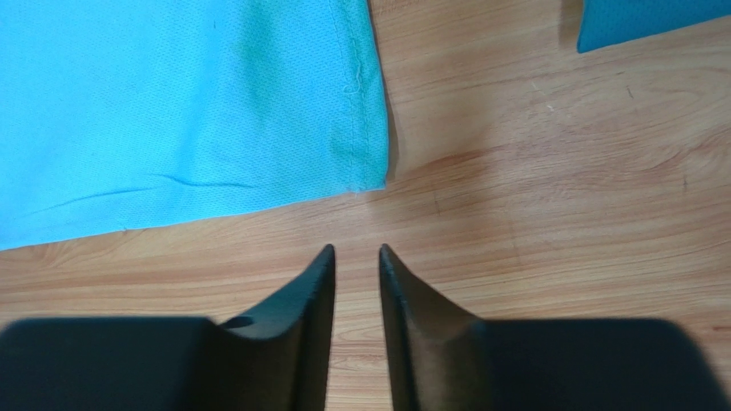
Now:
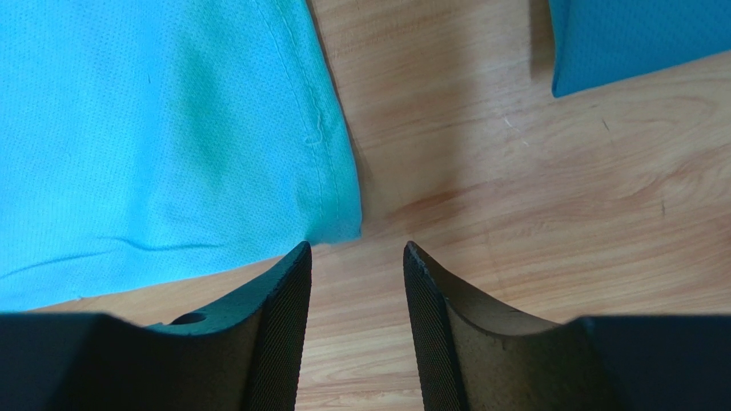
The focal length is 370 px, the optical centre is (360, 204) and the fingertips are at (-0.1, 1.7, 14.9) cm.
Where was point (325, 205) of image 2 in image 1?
[355, 153]
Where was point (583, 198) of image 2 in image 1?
[604, 167]
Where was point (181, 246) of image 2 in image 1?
[220, 184]
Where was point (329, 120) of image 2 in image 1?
[367, 72]
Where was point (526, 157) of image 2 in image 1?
[549, 121]
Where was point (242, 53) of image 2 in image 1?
[297, 6]
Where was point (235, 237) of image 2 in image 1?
[269, 180]
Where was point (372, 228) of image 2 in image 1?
[397, 183]
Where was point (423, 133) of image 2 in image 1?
[453, 91]
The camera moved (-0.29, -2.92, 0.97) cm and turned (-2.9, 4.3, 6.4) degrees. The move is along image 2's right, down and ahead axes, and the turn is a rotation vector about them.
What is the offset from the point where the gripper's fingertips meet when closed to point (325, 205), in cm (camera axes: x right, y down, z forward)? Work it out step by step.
In image 1: (355, 153)
Lens distortion: small
Without the rotation = (355, 153) rotated by (2.9, -4.3, -6.4) degrees = (320, 136)
Shift in y = 136 - 205 = -69 px
Pixels from centre = 136 - 204 = -68 px
Depth = (focal length * move down - pixels from centre * move ahead) / shift = (370 * (-2.92) - (-68) * 0.97) / (-69) = (-1080.4 - (-65.96)) / (-69) = -1014.44 / (-69) = 14.7 cm
Right of the camera = (x - centre x) * depth / focal length = (325 - 360) * 14.7 / 370 = -1.4 cm
Down from the camera = (y - centre y) * depth / focal length = (205 - 204) * 14.7 / 370 = 0.0 cm
From the fingertips = (right, down, depth) - fingertips = (-1.4, 0.0, 14.7) - (-0.1, 1.7, 14.9) = (-1.3, -1.7, -0.2) cm
Between the fingers? maybe
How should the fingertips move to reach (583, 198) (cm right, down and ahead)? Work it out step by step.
In image 1: (604, 167)
Lens distortion: small
Without the rotation = (604, 167) rotated by (2.9, -4.3, -6.4) degrees = (561, 126)
Shift in y = 126 - 198 = -72 px
Pixels from centre = 126 - 204 = -78 px
Depth = (focal length * move down - pixels from centre * move ahead) / shift = (370 * (-2.92) - (-78) * 0.97) / (-72) = (-1080.4 - (-75.66)) / (-72) = -1004.74 / (-72) = 14.0 cm
Right of the camera = (x - centre x) * depth / focal length = (583 - 360) * 14.0 / 370 = 8.4 cm
Down from the camera = (y - centre y) * depth / focal length = (198 - 204) * 14.0 / 370 = -0.2 cm
From the fingertips = (right, down, depth) - fingertips = (8.4, -0.2, 14.0) - (-0.1, 1.7, 14.9) = (8.5, -1.9, -0.9) cm
Between the fingers? no
